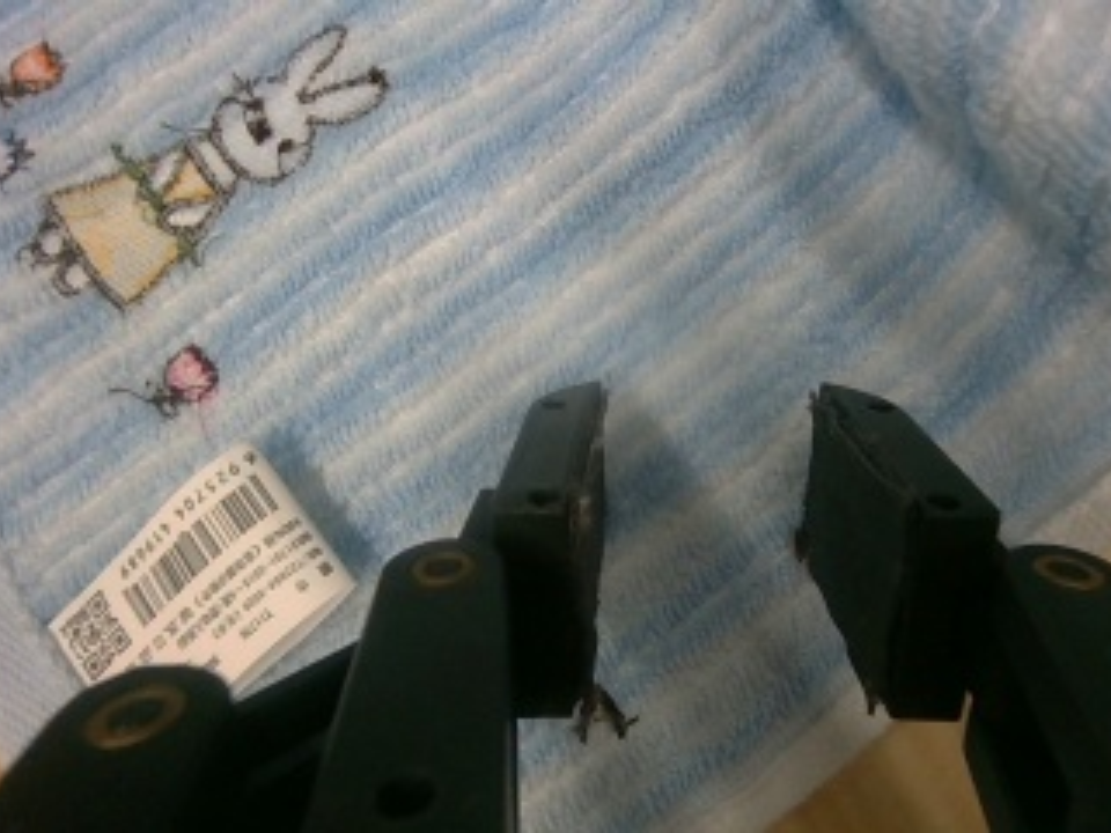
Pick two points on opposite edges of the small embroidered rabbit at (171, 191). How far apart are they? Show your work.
True span ~ 5.3 cm
Edges: (53, 279), (321, 81)
Span in pixels = sqrt((321 - 53)**2 + (279 - 81)**2) = 333 px
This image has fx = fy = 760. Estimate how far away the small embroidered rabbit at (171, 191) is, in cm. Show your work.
Distance = focal length * true span / span in pixels = 760 * 5.3 / 333 = 12.1 cm
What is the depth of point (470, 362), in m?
0.12
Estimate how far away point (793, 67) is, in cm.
12.2
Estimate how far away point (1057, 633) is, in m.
0.06
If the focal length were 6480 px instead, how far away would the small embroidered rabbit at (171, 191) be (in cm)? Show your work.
Distance = focal length * true span / span in pixels = 6480 * 5.3 / 333 = 103.1 cm
